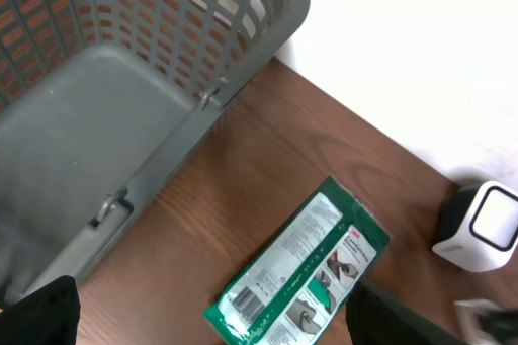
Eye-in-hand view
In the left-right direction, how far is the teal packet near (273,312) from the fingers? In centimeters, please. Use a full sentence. Relative to the jaws, the side-to-side position of the teal packet near (273,312) is 7.4 centimeters to the right.
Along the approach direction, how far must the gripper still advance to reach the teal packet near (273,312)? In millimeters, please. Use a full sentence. Ignoring sideways offset, the teal packet near (273,312) is ahead of the fingertips along the gripper's pointing direction by 239 millimeters.
